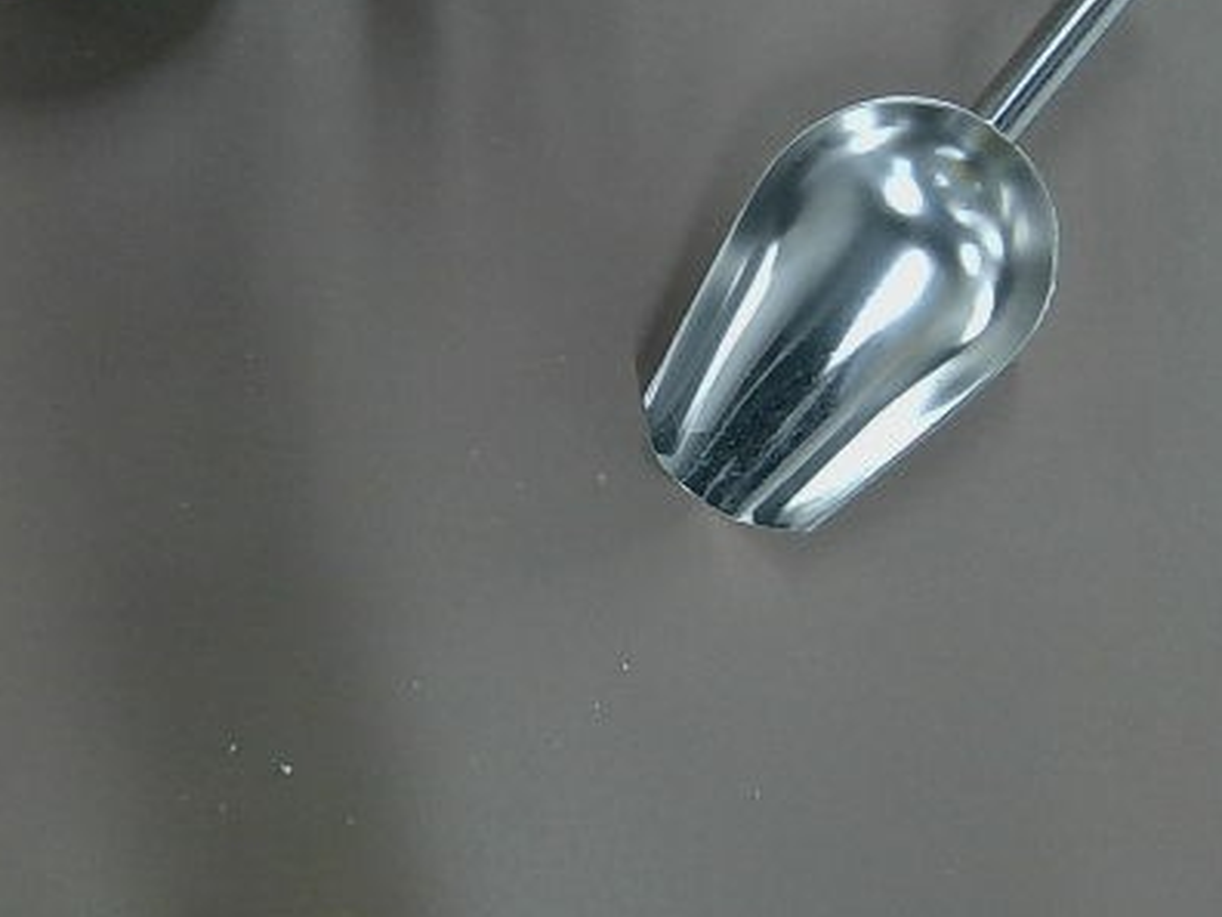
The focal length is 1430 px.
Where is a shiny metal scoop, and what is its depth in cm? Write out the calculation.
Pixel: (856, 328)
Opposite edges: (859, 103), (1053, 297)
Apparent size = √((1053 - 859)² + (297 - 103)²) = 274 px
Physical size ≈ 8.6 cm
Depth = focal length · physical size / apparent size = 1430 · 8.6 / 274 = 44.9 cm
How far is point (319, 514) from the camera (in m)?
0.478
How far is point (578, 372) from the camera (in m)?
0.480
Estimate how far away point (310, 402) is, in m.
0.479
